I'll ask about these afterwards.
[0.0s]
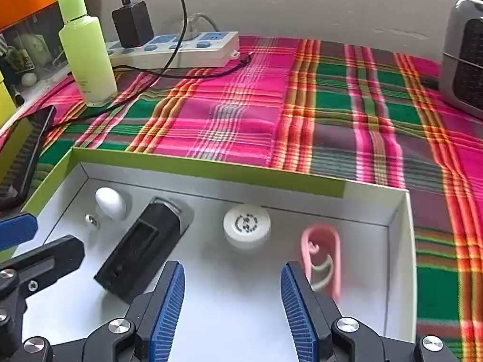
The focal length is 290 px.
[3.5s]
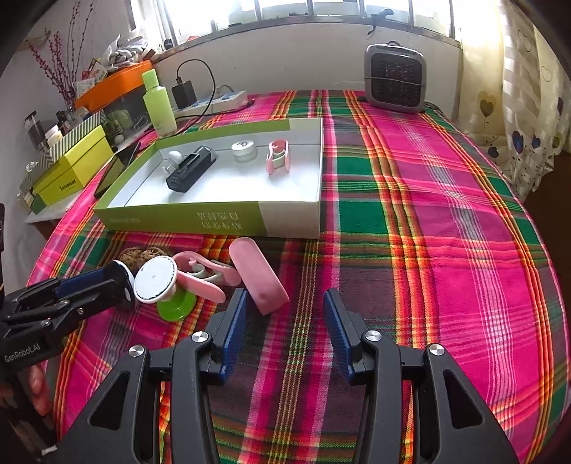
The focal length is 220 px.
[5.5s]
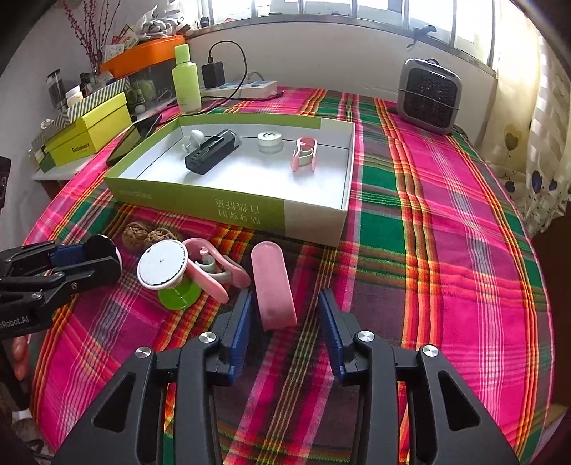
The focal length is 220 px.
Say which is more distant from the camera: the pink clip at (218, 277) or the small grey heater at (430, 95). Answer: The small grey heater
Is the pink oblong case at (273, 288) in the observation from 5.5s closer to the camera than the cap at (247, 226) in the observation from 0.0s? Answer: Yes
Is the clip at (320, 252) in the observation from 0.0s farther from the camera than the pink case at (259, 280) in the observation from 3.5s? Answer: Yes
